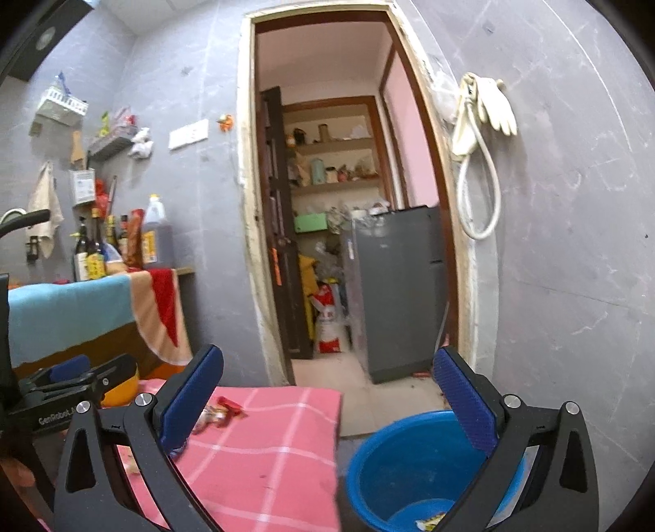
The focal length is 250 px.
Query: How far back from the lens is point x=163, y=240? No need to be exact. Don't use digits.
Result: two feet
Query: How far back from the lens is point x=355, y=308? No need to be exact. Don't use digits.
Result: four feet
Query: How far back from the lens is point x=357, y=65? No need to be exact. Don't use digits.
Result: five feet
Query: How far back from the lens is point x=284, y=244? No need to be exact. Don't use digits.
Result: five feet
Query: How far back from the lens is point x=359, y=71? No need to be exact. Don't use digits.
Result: five feet
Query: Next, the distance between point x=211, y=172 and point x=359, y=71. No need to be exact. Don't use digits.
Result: six feet
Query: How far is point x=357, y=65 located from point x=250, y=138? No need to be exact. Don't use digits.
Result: five feet
